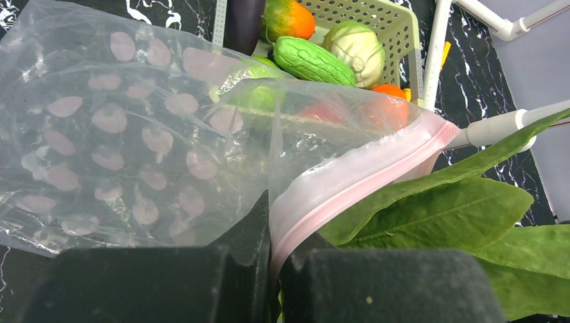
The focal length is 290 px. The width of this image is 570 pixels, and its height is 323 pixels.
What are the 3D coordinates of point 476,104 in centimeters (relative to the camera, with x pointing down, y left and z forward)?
(-12.0, -39.7, 57.9)

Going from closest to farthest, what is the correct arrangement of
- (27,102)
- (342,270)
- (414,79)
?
(342,270) < (27,102) < (414,79)

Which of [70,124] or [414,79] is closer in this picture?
[70,124]

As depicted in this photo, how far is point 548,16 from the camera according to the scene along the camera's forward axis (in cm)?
57.4

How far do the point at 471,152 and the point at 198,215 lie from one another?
509mm

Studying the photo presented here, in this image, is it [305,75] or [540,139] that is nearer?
[305,75]

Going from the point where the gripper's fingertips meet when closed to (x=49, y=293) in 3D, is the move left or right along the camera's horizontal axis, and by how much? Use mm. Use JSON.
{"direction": "left", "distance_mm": 22}

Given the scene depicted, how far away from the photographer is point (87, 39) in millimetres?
339

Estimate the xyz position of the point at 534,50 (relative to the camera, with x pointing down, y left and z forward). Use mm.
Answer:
(-245, -546, 617)

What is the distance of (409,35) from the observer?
0.435 meters

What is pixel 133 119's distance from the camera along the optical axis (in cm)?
33.1

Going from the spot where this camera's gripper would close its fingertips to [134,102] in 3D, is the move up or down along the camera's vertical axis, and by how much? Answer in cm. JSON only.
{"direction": "up", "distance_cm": 8.9}

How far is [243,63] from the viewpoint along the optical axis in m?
0.349

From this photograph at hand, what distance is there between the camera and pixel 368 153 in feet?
0.348

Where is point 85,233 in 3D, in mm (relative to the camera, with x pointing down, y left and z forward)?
(74, 208, 308)

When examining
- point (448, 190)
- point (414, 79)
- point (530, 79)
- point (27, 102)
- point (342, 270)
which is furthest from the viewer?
point (530, 79)

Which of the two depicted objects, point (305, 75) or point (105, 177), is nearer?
point (105, 177)

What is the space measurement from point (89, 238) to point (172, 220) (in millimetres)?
87

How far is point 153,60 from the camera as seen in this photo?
0.352 m

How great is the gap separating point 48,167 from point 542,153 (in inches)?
35.16

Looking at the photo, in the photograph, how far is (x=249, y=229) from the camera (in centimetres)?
9.5

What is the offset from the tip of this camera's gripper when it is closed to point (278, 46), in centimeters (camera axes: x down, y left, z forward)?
(-15.5, -0.1, 19.1)

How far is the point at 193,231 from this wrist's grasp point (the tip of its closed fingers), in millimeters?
203

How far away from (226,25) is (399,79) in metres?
0.281

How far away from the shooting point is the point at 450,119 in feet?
1.787

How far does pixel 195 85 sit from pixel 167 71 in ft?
0.133

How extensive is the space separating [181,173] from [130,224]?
0.253 ft
